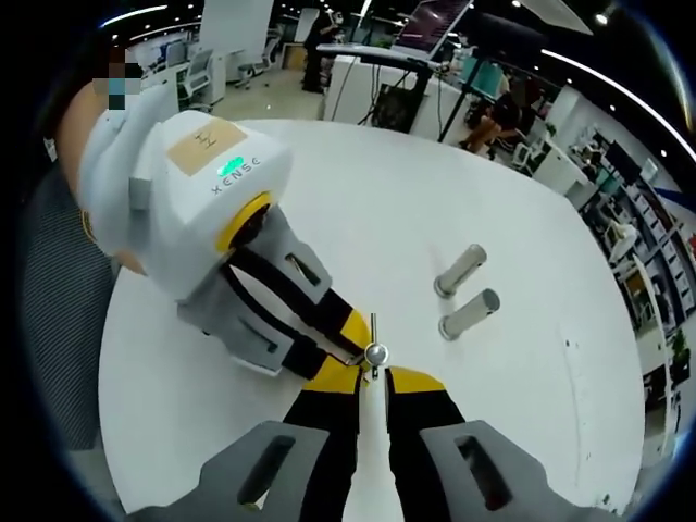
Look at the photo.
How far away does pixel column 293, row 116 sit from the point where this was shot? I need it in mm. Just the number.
2010

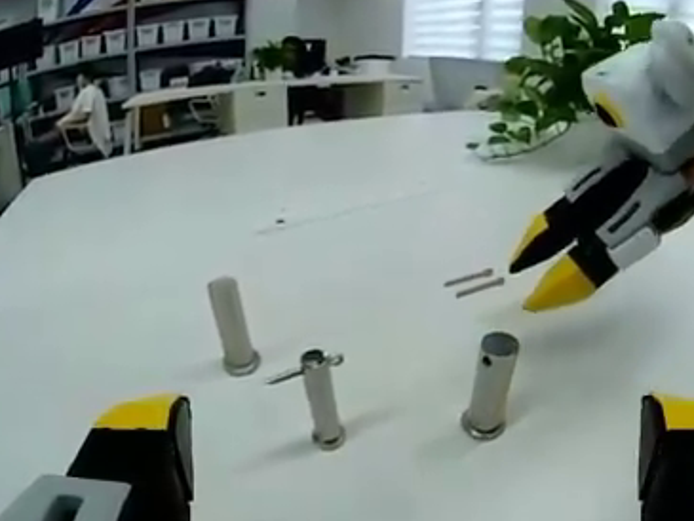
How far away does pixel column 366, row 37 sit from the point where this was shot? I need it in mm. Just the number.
4809

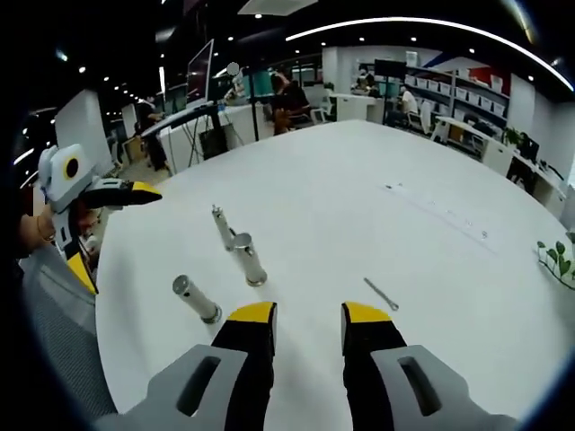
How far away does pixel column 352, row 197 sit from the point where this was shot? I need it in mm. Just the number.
327

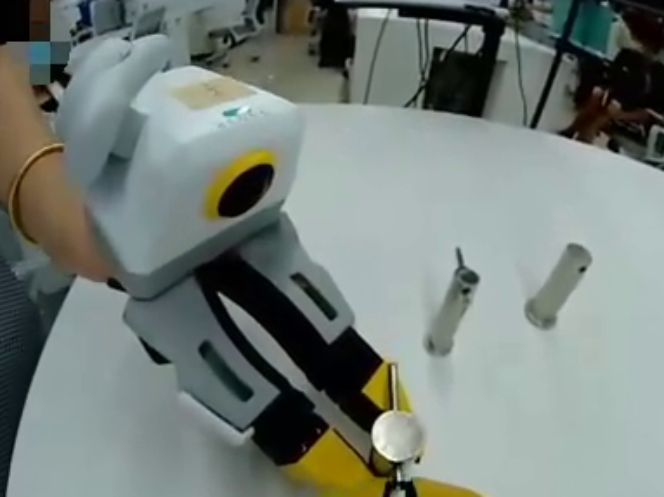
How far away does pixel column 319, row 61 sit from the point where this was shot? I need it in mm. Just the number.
3433

